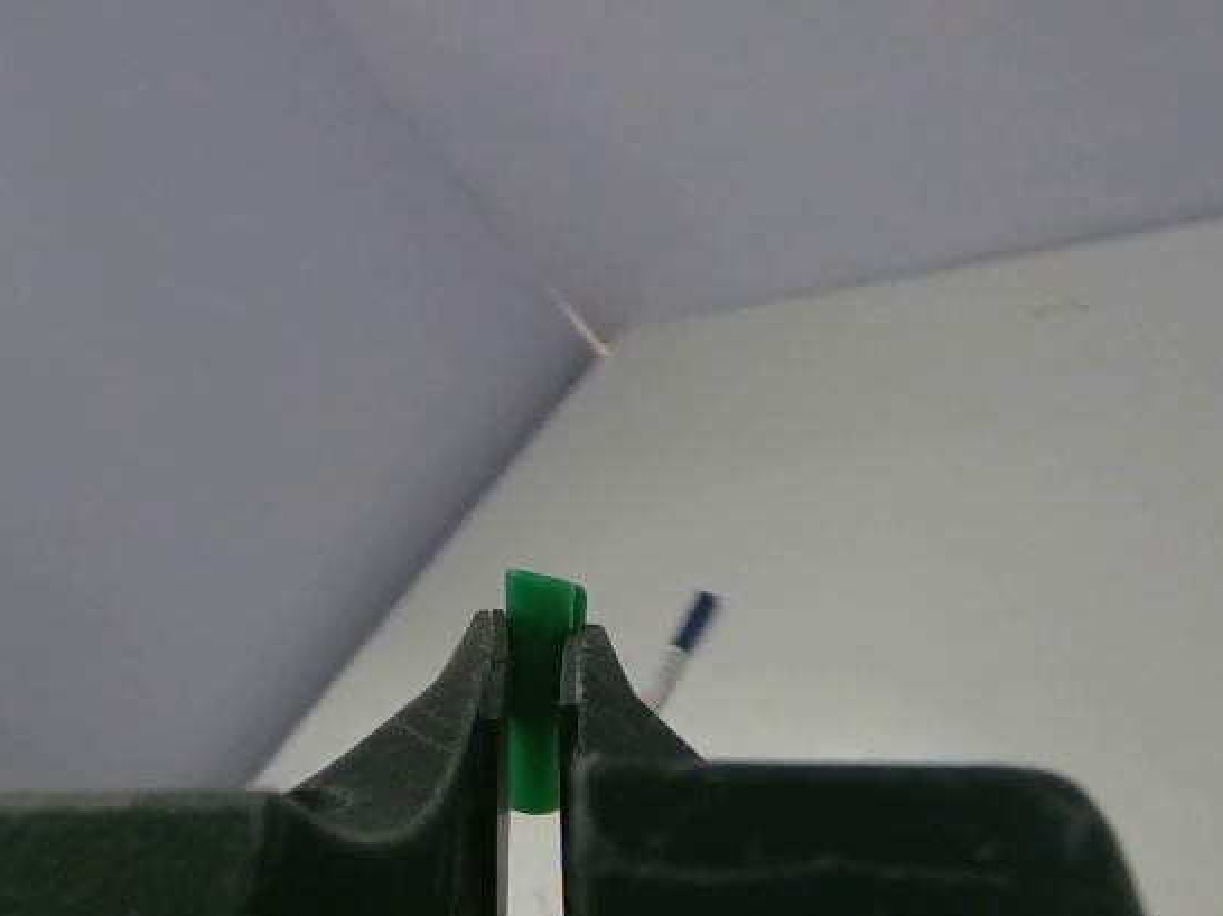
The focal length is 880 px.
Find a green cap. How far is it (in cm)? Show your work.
Position in the image: (543, 605)
Edges: (545, 576), (545, 814)
Span in the image = 814 − 576 = 238 px
Actual span ≈ 3.8 cm
Depth = focal length × actual span ÷ span in the image = 880 × 3.8 ÷ 238 = 14.1 cm
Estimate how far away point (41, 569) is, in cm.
70.5
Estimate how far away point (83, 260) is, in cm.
70.8
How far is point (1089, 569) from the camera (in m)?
0.41
